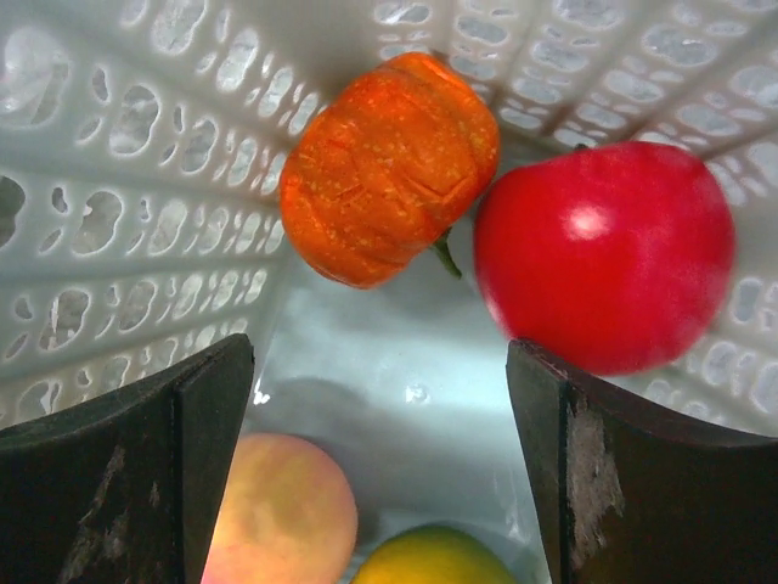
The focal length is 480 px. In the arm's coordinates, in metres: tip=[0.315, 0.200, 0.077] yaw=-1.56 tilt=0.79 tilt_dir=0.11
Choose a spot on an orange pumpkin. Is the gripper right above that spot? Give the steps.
Orange pumpkin: pixel (393, 163)
Spot straight below the gripper: (406, 313)
Offset right in the picture ≈ 0.003 m
Offset up in the picture ≈ 0.053 m
Picture right, in the arm's axes = (cos(yaw), sin(yaw)) = (cos(-1.56), sin(-1.56)) = (0.011, -1.000)
Picture up, in the arm's axes = (-sin(yaw), cos(yaw)) = (1.000, 0.011)
Move = offset right · picture right + offset up · picture up = 0.003 · (0.011, -1.000) + 0.053 · (1.000, 0.011) = (0.053, -0.002) m
Goal = tip + move = (0.315, 0.200) + (0.053, -0.002) = (0.368, 0.198) m
Distance to move = √(0.053² + (-0.002)²) = 0.053 m
Lined up (within 0.02 m)? 0.053 ≥ 0.02, so no
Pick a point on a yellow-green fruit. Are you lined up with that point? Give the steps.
Yellow-green fruit: pixel (430, 554)
Spot straight below the gripper: (406, 313)
Offset right in the picture ≈ 0.013 m
Offset up in the picture ≈ -0.089 m
Picture right, in the arm's axes = (cos(yaw), sin(yaw)) = (cos(-1.56), sin(-1.56)) = (0.011, -1.000)
Picture up, in the arm's axes = (-sin(yaw), cos(yaw)) = (1.000, 0.011)
Move = offset right · picture right + offset up · picture up = 0.013 · (0.011, -1.000) + (-0.089) · (1.000, 0.011) = (-0.089, -0.014) m
Goal = tip + move = (0.315, 0.200) + (-0.089, -0.014) = (0.226, 0.186) m
Distance to move = √((-0.089)² + (-0.014)²) = 0.090 m
Lined up (within 0.02 m)? 0.090 ≥ 0.02, so no
